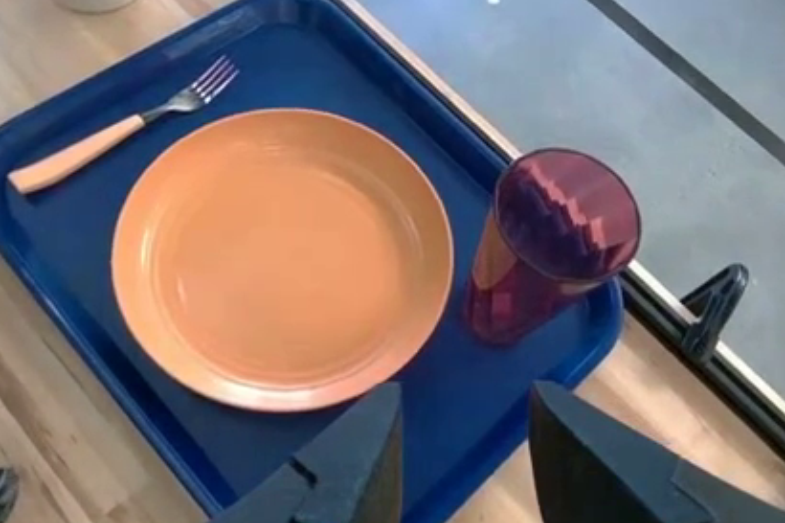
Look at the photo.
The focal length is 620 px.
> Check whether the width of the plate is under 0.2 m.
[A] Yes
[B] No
[B] No
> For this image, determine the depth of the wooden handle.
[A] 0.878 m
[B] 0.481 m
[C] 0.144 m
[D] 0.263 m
[B] 0.481 m
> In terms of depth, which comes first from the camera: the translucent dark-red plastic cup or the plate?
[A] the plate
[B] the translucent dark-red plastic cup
[B] the translucent dark-red plastic cup
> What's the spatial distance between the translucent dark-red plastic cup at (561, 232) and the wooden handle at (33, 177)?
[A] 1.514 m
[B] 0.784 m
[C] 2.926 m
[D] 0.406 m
[D] 0.406 m
